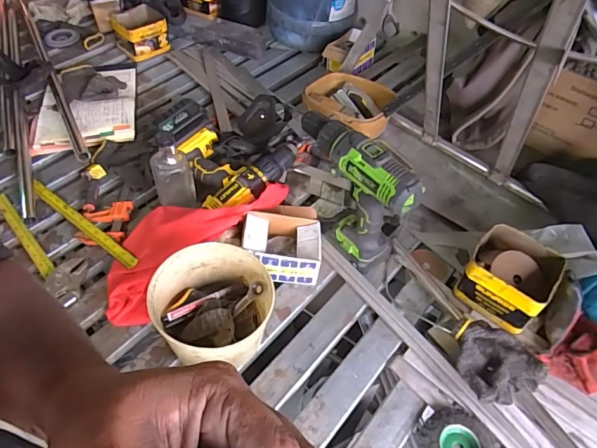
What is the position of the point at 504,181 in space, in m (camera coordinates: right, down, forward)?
(0.401, -0.086, 0.867)

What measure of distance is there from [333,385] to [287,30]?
0.879 m

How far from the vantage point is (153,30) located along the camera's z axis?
3.489ft

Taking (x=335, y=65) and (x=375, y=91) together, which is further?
(x=335, y=65)

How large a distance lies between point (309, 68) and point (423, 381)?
809 mm

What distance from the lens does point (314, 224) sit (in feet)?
2.381

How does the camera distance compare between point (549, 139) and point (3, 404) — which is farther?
point (549, 139)

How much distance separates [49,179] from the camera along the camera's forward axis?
838mm

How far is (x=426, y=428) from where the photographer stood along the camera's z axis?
2.001 feet

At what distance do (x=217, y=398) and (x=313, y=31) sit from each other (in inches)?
41.80

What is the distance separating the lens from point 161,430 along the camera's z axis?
20.5cm

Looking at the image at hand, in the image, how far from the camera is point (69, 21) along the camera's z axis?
119.4 cm

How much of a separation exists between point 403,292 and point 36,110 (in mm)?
887

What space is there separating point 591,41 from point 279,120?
572mm

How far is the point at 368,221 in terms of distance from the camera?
69.3 centimetres

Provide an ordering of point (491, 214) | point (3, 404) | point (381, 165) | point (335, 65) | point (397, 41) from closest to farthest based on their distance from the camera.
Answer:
point (3, 404), point (381, 165), point (491, 214), point (335, 65), point (397, 41)

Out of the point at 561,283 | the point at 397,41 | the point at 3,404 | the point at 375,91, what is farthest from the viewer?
the point at 397,41

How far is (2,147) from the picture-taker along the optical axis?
0.884 m

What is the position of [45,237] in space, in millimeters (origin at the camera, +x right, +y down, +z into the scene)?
(-449, 23, 759)

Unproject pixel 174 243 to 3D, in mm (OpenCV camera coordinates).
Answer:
(-202, 30, 700)

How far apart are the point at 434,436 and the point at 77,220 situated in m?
0.661

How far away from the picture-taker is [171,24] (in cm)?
113.8
